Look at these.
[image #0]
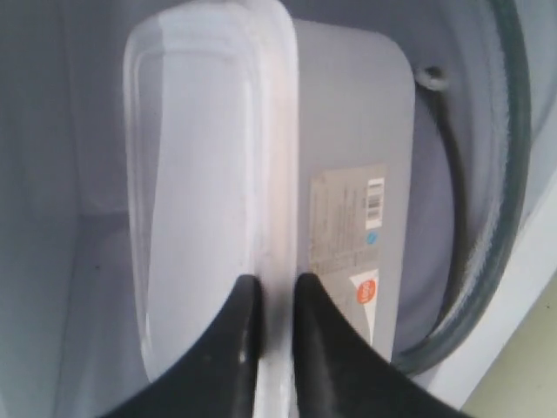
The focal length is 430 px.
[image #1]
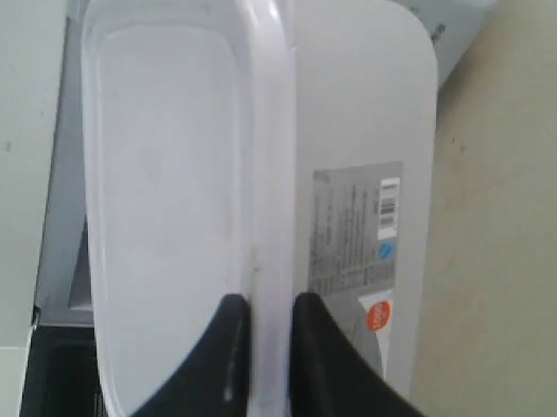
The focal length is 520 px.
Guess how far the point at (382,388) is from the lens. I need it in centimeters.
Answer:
8.1
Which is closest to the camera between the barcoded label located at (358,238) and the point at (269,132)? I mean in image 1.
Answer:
point at (269,132)
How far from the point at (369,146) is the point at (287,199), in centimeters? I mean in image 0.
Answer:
3.9
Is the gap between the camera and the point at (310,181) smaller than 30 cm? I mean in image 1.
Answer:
yes
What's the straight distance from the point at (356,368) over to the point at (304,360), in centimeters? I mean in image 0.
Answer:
2.2
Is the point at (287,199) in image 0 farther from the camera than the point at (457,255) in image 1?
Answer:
no
